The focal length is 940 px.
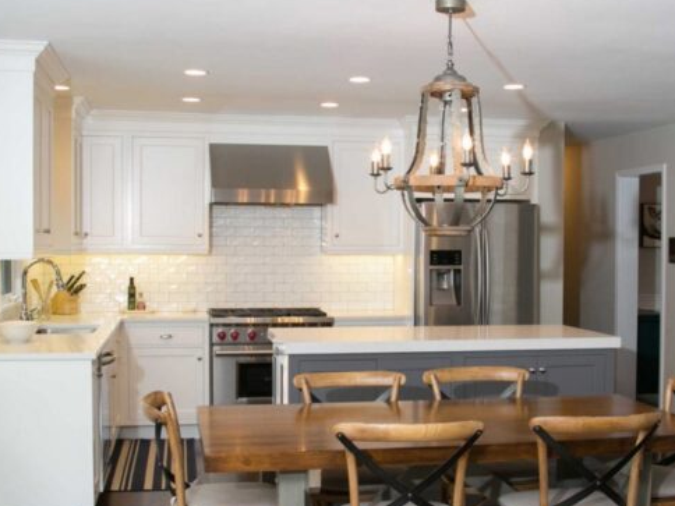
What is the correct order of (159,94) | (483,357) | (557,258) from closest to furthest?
(483,357) → (159,94) → (557,258)

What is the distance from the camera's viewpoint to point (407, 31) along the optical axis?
13.7 feet

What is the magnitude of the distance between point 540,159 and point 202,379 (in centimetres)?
298

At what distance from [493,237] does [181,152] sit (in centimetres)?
235

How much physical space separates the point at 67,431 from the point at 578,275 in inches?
211

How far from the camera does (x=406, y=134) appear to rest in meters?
6.84

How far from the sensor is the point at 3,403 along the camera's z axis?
14.7 feet

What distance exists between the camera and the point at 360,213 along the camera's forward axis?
23.3 ft

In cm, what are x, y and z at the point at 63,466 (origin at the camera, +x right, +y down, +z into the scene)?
(-131, 103, 454)

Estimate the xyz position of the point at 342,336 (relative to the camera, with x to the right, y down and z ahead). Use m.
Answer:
(0.03, 0.44, 4.93)

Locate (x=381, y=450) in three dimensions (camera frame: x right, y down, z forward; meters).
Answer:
(0.14, 0.64, 3.02)

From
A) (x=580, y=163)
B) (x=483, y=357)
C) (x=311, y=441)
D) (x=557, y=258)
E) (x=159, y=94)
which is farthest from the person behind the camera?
(x=580, y=163)

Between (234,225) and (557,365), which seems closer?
(557,365)

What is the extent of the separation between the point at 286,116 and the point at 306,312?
4.76 ft

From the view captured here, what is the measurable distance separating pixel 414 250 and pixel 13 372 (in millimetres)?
3217

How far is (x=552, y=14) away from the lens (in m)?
3.85

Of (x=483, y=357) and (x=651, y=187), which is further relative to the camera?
(x=651, y=187)

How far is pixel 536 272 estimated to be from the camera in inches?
267

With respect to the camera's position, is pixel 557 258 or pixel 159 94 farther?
pixel 557 258

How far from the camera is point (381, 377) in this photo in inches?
161

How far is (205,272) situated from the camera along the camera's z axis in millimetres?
7276

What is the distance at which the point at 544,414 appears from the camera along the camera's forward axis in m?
3.61

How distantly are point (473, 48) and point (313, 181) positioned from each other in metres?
2.52
